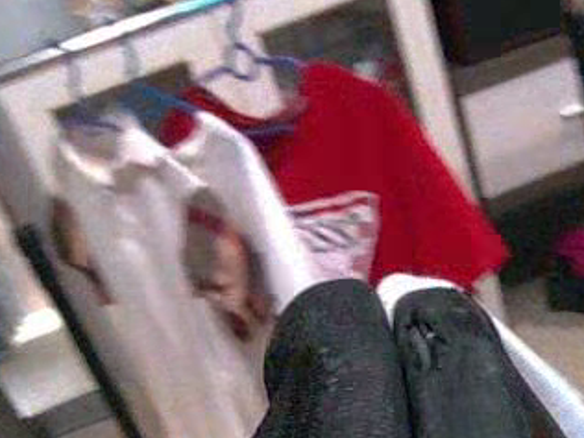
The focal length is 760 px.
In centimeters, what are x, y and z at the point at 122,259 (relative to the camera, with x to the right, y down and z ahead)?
(-18.8, 4.7, 84.2)

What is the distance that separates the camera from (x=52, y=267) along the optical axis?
32.63 inches

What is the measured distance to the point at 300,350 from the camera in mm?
77

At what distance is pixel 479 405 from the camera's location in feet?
0.22

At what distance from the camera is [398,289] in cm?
10.8

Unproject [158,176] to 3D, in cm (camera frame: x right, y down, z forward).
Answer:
(-13.3, -4.1, 75.7)

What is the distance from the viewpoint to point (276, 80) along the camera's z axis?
2.701ft

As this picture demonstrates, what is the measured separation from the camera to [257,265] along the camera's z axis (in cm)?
74.0

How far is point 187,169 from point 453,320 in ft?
2.21

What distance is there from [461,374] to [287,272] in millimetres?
656

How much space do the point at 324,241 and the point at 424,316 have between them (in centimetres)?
75.0

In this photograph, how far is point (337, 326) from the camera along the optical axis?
79 mm

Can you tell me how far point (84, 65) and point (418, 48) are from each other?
1.779 ft

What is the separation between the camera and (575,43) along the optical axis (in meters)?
0.89

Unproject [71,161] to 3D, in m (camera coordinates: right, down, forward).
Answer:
(-0.242, -0.061, 0.840)

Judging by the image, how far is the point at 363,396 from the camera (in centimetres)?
6.8

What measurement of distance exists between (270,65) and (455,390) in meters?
0.77

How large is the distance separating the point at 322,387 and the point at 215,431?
0.84 metres
